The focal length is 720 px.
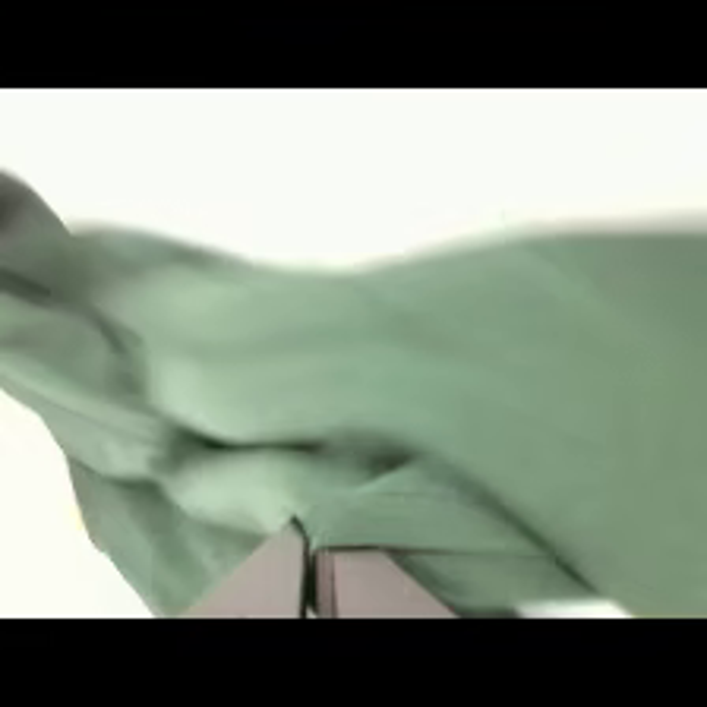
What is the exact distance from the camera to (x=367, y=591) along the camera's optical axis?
142 mm

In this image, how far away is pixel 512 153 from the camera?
256 millimetres

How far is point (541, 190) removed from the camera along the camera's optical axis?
25.1 cm

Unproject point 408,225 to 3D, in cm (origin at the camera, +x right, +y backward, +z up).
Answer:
(4.1, -29.3, 6.8)

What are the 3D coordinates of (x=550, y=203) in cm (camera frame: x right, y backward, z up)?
(8.4, -25.0, 6.5)

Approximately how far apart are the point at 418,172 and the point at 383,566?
182 millimetres

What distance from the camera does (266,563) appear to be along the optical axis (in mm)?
156

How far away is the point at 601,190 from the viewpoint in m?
0.237

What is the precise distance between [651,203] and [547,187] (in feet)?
0.115

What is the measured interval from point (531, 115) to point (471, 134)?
2.4cm

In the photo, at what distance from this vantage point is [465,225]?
0.900 ft

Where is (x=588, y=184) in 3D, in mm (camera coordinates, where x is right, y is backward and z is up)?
(93, -240, 69)

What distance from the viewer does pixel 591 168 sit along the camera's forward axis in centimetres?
23.8

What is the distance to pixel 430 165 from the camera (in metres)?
0.281

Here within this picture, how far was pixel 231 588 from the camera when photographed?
142 millimetres
